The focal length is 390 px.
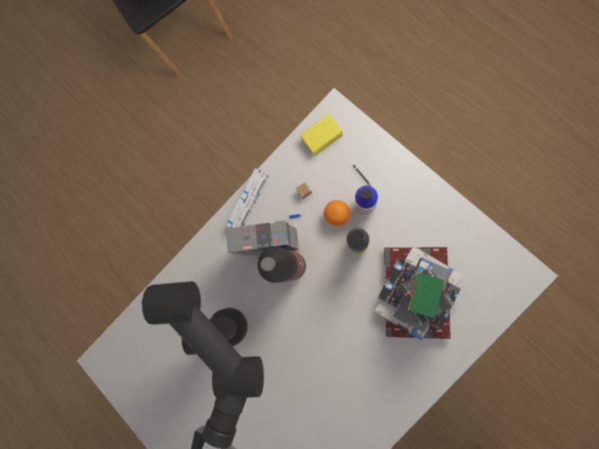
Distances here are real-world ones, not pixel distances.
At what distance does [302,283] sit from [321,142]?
427 millimetres

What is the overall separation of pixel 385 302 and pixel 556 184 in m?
1.436

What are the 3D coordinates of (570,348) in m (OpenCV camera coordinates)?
(1.296, 0.593, 1.855)

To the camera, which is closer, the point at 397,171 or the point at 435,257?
the point at 435,257

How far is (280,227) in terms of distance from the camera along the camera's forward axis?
978mm

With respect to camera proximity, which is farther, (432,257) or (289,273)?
(432,257)

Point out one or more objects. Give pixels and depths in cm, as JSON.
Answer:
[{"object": "box", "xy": [261, 238], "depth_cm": 98.2}, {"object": "sponge", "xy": [426, 295], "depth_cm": 90.6}, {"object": "bottle", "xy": [358, 239], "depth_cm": 91.8}]

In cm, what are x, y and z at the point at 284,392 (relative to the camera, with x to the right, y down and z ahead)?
(-4.5, 48.9, 112.7)

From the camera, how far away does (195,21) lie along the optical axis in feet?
7.827

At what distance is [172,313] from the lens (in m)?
0.797

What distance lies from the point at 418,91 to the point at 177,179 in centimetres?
145.3

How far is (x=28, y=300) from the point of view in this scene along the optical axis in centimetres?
233.4

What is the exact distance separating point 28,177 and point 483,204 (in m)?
2.693

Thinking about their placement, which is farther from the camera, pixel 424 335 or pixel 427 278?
pixel 424 335

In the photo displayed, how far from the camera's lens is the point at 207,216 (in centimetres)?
222.1

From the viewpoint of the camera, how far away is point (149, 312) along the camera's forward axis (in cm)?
80.2

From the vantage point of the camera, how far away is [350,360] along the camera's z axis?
110.9cm

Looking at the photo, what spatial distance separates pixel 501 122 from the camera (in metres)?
2.031
